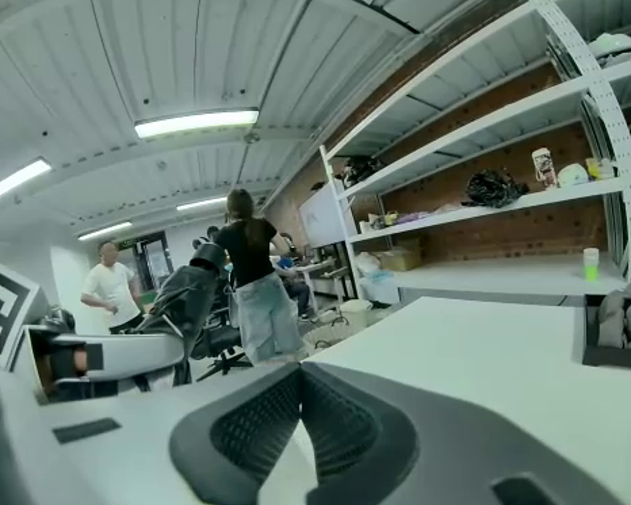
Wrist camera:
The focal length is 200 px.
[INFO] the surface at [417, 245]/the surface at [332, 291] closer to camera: The surface at [417, 245]
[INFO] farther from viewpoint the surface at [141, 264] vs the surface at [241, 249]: The surface at [141, 264]
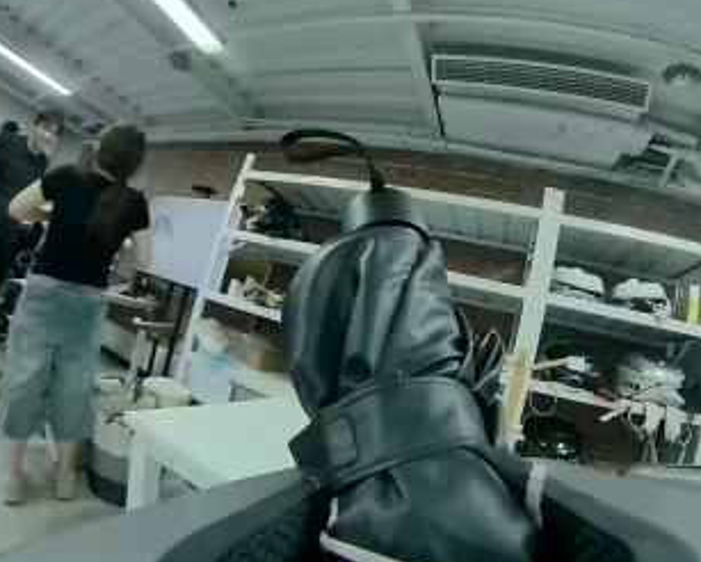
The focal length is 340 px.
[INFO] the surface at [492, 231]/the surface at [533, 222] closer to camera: The surface at [533, 222]
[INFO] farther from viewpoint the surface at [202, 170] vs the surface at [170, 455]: The surface at [202, 170]
